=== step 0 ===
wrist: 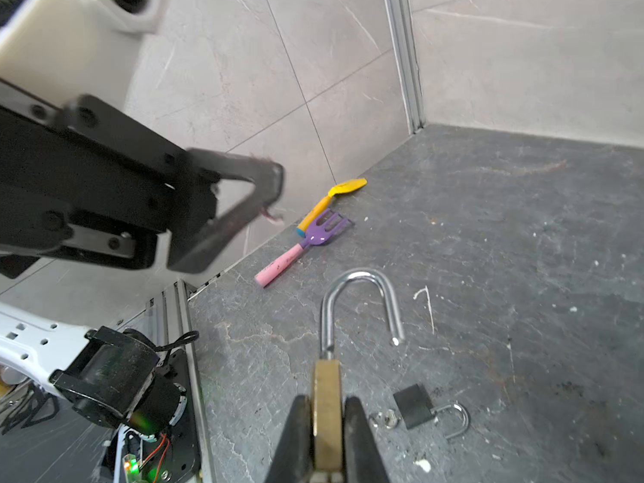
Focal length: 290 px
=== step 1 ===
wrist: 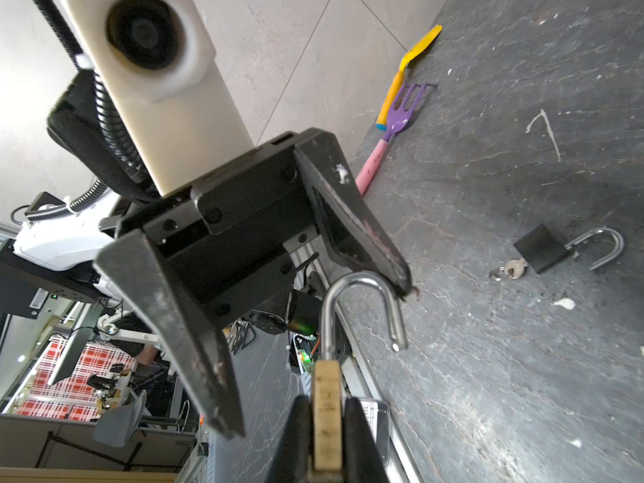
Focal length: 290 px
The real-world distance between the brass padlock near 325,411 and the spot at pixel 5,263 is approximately 0.431 m.
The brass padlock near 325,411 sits 0.077 m from the camera.
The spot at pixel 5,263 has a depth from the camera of 0.326 m.
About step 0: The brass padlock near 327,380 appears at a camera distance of 0.085 m.
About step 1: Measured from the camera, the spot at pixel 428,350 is 0.306 m away.
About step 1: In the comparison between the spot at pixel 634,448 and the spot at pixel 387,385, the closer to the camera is the spot at pixel 634,448.
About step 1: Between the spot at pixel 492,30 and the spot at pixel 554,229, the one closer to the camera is the spot at pixel 554,229.
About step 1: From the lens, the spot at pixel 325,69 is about 0.627 m away.
